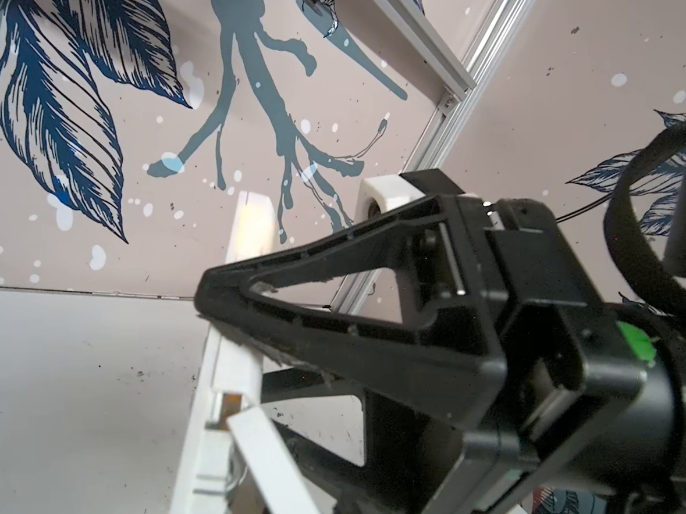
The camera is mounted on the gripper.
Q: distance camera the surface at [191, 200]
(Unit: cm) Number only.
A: 48.2
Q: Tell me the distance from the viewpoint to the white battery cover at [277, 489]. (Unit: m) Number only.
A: 0.078
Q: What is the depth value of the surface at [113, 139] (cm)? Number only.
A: 39.2
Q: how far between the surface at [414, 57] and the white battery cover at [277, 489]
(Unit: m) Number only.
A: 0.625
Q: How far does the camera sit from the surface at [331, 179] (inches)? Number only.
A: 24.5
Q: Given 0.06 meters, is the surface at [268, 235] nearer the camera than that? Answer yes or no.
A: no
